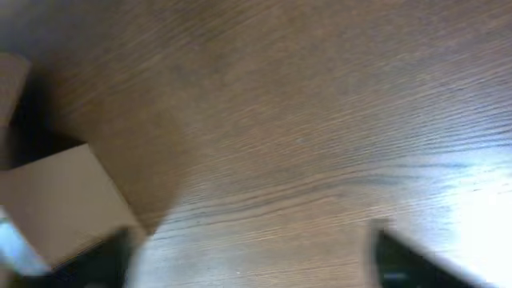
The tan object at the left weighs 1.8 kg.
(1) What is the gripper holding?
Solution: Nothing that can be seen
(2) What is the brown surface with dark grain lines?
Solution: Wood
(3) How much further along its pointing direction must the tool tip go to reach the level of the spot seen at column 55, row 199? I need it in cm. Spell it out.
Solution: Twelve centimetres
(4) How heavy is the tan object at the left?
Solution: 1.8 kg
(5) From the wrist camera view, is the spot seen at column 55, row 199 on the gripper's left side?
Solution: Yep
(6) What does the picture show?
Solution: A brown wood-grain surface with a tan, square-cornered object at the left, a bright glare at the lower right and blurry dark shapes along the bottom edge.
